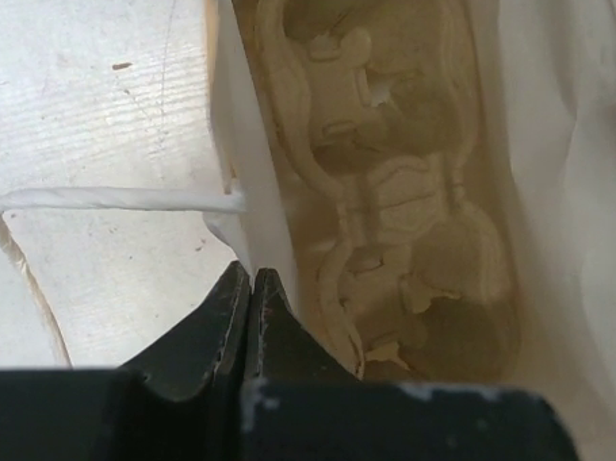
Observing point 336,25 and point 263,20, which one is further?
point 336,25

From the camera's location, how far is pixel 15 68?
1.072 ft

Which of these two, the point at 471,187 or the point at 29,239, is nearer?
the point at 471,187

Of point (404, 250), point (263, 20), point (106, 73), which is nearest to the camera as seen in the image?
point (263, 20)

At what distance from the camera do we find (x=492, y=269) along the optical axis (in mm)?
236

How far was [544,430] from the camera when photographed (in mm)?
33

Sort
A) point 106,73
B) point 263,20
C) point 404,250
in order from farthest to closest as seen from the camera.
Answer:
point 106,73, point 404,250, point 263,20

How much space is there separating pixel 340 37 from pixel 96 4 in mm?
181

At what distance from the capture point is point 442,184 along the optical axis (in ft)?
0.789

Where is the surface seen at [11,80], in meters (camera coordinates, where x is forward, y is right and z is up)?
(0.328, -0.192, 0.097)

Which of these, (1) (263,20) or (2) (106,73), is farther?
(2) (106,73)

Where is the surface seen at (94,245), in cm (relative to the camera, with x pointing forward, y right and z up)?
(35.6, -14.6, -1.0)

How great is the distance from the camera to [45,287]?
1.168 ft

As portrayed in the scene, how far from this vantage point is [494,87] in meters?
0.221

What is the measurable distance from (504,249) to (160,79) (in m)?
0.237

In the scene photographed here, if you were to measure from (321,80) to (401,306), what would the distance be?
0.358 feet

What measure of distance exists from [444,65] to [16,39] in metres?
0.266

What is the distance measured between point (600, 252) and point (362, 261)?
91mm

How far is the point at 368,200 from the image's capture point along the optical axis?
237mm

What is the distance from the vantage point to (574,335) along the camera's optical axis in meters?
0.205

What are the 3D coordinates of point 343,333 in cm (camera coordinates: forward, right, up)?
(23.1, 1.5, -4.4)

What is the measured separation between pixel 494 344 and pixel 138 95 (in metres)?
0.259

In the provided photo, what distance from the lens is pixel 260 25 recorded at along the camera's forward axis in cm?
22.0
